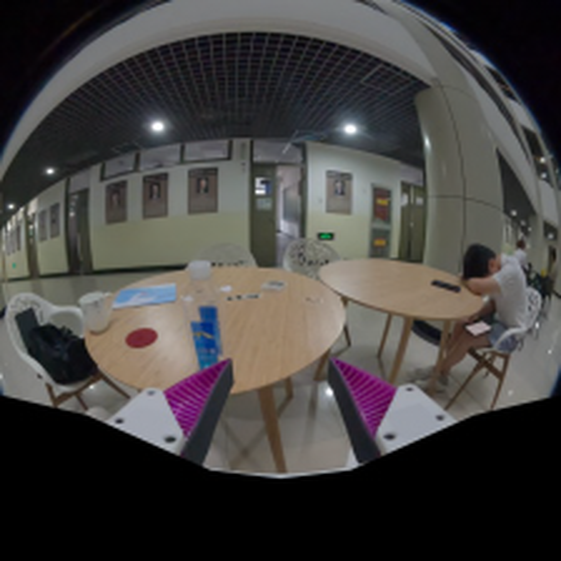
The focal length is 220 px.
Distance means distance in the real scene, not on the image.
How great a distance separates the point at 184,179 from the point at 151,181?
735 millimetres

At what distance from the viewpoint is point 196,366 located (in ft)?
1.209

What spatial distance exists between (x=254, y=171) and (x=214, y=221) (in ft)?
4.286

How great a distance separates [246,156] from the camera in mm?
3917

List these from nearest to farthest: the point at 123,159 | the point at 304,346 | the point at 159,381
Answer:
1. the point at 159,381
2. the point at 304,346
3. the point at 123,159

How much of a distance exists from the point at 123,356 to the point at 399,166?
6277 millimetres

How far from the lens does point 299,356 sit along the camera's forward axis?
0.416 m

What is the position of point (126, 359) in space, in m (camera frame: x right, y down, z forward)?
(-0.327, 0.169, 0.353)

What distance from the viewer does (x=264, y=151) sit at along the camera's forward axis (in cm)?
400.7

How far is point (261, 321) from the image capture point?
0.561 meters

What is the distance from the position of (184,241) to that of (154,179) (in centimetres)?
153.1

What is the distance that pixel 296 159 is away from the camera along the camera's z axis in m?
4.184

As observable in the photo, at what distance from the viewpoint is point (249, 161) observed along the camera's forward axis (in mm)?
3947

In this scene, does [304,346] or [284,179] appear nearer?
[304,346]

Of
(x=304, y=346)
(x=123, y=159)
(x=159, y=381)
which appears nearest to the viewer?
(x=159, y=381)

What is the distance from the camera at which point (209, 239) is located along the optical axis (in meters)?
4.183

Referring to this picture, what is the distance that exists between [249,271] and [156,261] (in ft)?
12.605

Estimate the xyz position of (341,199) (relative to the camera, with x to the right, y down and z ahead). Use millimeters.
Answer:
(1354, -1788, 4513)

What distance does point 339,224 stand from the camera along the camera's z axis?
4656mm

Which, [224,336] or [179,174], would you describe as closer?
[224,336]

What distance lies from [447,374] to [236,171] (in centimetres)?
451.8

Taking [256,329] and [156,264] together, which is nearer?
[256,329]

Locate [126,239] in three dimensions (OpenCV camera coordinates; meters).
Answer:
(-3.271, -0.860, 3.735)
